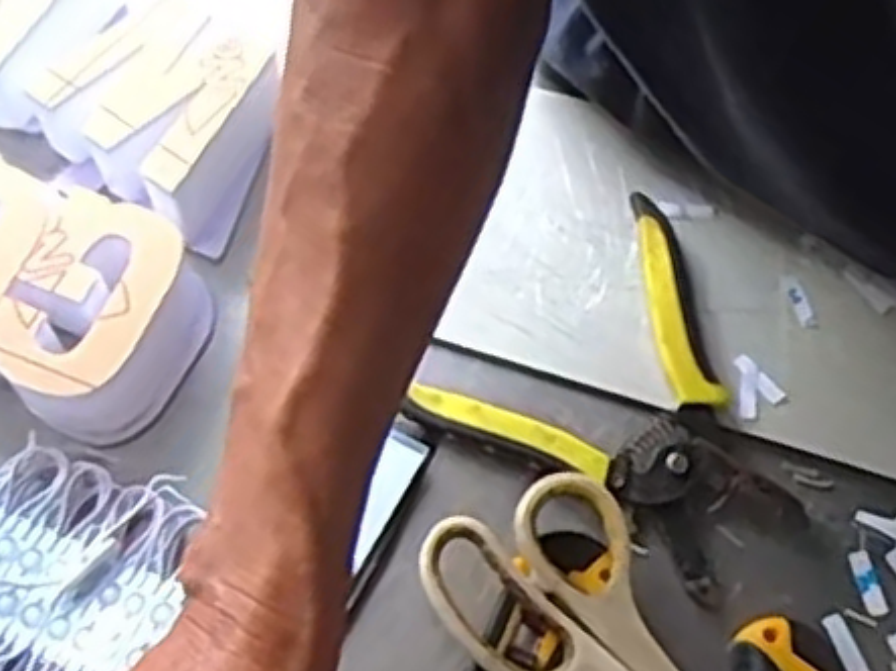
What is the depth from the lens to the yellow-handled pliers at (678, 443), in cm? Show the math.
Edge pixels: (631, 194), (712, 609)
Physical size across the view: about 17.2 cm
Size in pixels = sqrt((712 - 631)^2 + (609 - 194)^2) = 423 px
Focal length: about 1210 px
Distance from the camera = focal length * physical size / size in pixels = 1210 * 17.2 / 423 = 49.2 cm
